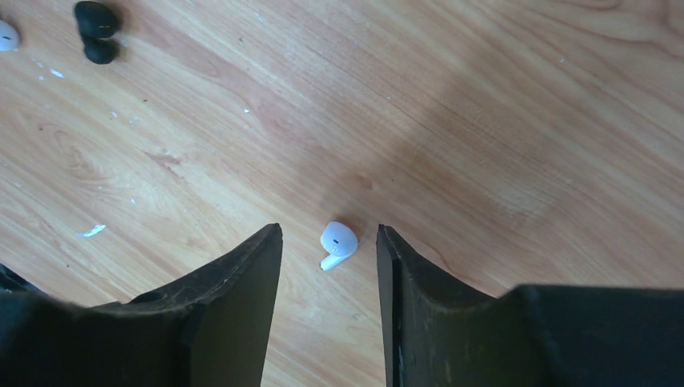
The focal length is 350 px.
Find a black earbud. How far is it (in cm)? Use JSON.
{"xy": [98, 22], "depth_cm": 15.2}
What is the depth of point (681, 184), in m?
0.122
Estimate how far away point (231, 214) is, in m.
0.192
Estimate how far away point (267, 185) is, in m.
0.176
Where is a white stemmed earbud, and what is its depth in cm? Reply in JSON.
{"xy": [338, 238], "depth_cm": 16.5}
